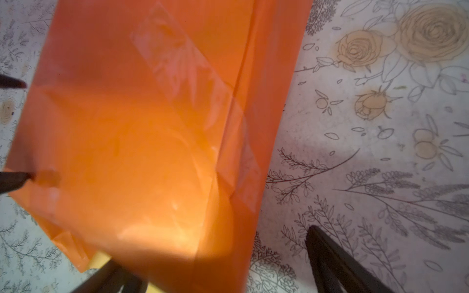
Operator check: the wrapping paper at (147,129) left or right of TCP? left
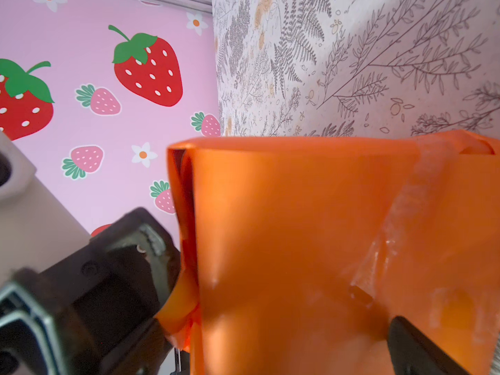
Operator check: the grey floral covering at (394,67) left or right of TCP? right
